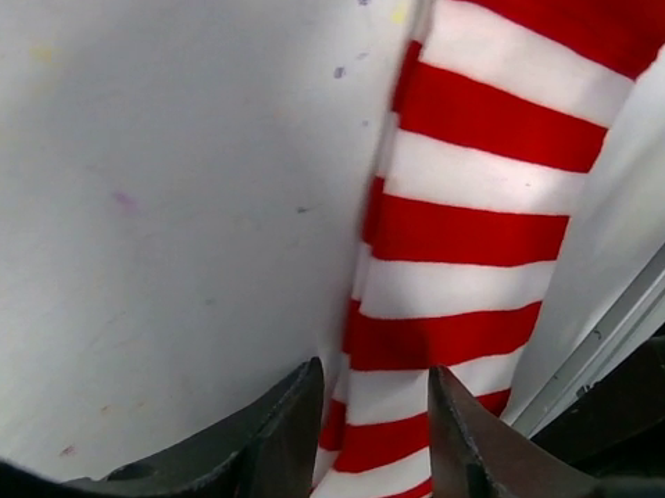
Moving straight along its axis, the tool tip reaches the level of the fabric near column 524, row 64 after 5.3 cm.
Taken left-right from the claw, the fabric near column 524, row 64 is located 3.8 cm right.
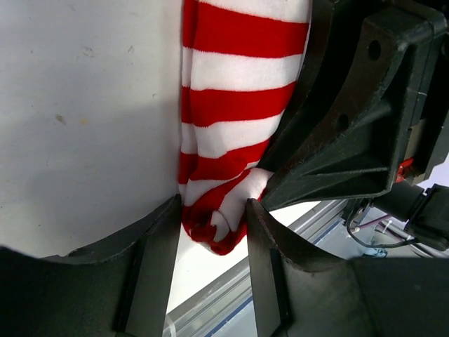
Moving straight along its axis, the tool tip reaches the level of the fabric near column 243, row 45 after 3.6 cm.
Taken left-right from the claw, the fabric is located 1.4 cm right.
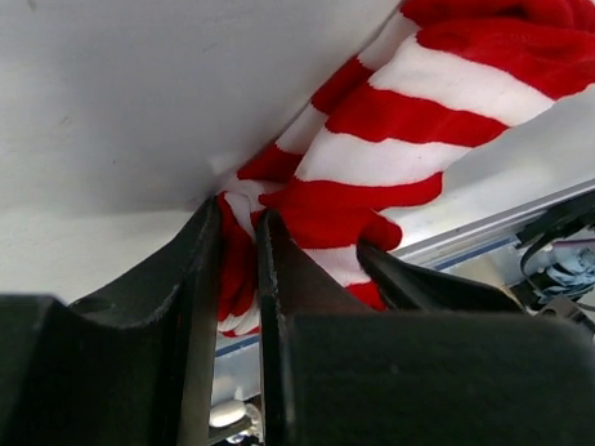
Moving straight along its axis, the tool tip reaches the level of the fabric near column 472, row 59 after 0.9 cm.
Taken left-right from the claw, the fabric near column 472, row 59 is located 5.4 cm right.
